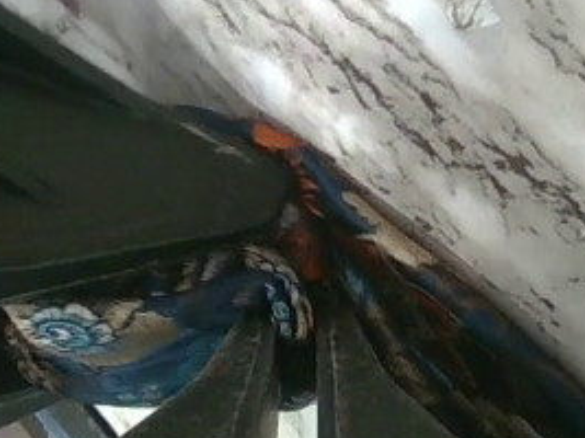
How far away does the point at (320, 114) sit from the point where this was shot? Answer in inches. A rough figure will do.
Approximately 5 in.

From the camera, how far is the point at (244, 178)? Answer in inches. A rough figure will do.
Approximately 5 in.

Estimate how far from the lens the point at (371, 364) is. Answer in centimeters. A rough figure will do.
Approximately 11 cm.

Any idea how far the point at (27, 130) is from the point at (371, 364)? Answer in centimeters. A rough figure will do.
Approximately 7 cm.

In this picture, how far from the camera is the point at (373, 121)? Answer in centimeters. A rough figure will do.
Approximately 12 cm.

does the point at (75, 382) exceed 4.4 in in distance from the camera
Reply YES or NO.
YES.

